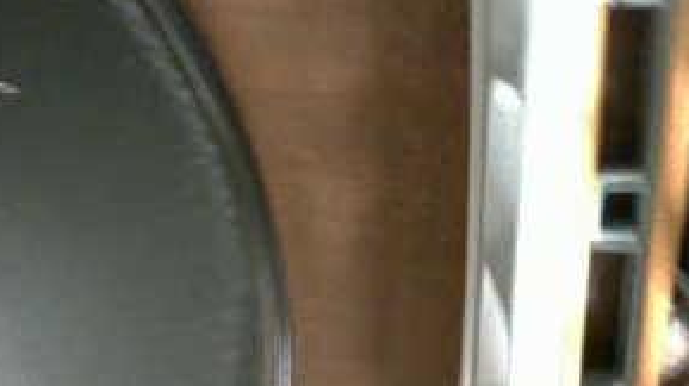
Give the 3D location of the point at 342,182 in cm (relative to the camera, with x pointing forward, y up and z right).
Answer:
(23.5, 0.3, -0.1)

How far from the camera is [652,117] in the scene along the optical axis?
0.201 m

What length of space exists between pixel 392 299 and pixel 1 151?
0.433ft

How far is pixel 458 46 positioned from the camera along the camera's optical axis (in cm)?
22.3

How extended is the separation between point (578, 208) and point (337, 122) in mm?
115

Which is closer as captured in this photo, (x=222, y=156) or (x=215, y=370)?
(x=222, y=156)

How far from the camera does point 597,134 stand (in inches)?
8.31

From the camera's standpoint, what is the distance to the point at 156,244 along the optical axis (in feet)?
0.798

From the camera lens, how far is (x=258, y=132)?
235mm

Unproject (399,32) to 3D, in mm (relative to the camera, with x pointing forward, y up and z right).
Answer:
(224, 45, 15)

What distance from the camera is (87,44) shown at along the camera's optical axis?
23.1 cm

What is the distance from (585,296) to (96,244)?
15.1 centimetres

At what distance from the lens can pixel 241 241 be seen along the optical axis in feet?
0.772

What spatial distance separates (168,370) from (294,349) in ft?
0.144

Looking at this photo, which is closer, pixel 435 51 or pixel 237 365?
pixel 435 51

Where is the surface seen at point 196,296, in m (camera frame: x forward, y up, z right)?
(0.246, -0.034, -0.047)

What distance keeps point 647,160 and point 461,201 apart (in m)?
0.053

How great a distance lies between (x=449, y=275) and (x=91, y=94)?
0.121 meters

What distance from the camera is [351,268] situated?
0.790 feet

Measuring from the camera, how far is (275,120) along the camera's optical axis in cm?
23.3

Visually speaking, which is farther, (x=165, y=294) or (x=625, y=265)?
(x=165, y=294)
